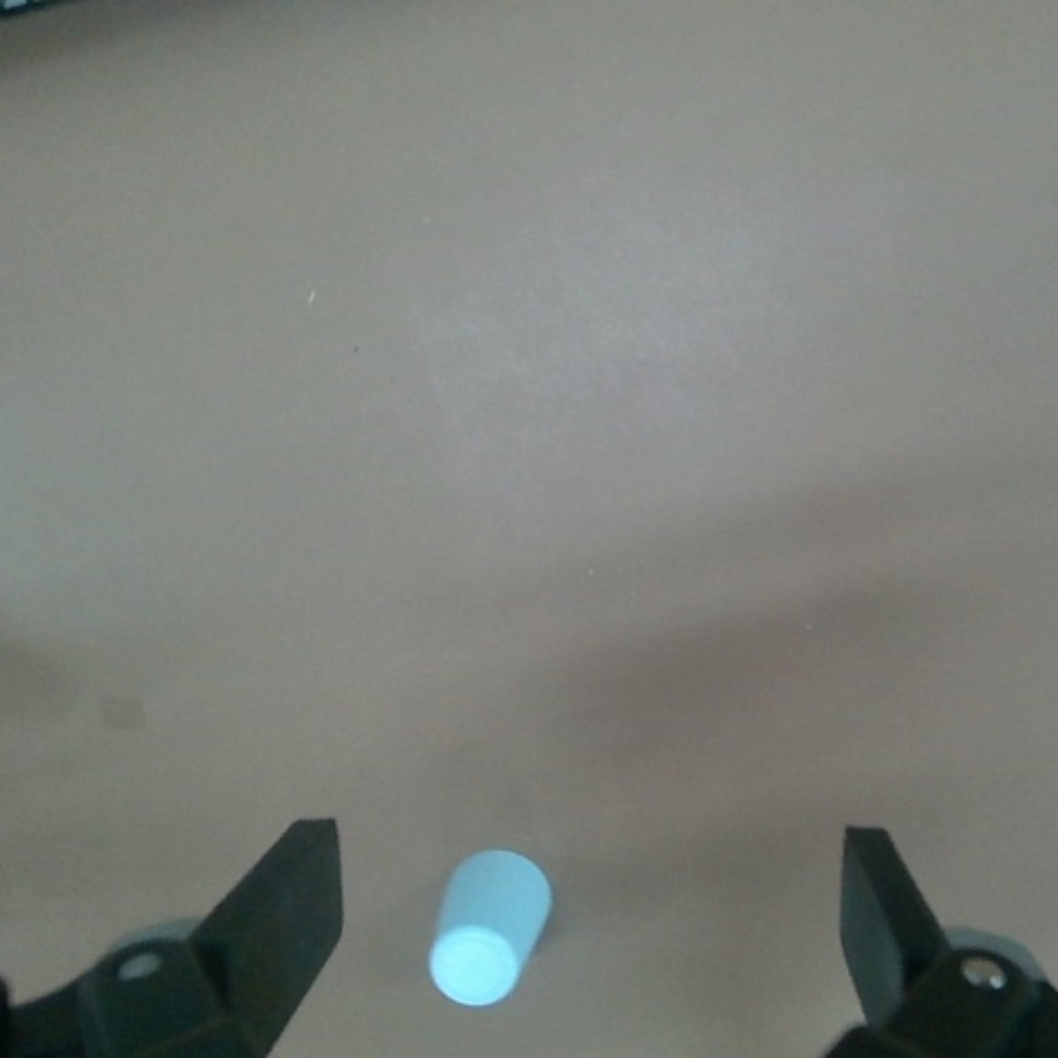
1. Say the depth of the blue cup at pixel (490, 929).
0.537 meters
2. Okay, and how long is the blue cup at pixel (490, 929)?
0.102 meters
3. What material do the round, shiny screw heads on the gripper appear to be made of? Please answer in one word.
Metal
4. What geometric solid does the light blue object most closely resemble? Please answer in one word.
Cylinder
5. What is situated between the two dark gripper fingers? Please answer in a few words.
A light blue cylindrical object
6. What's the blue cup at pixel (490, 929)'s width?
0.066 meters
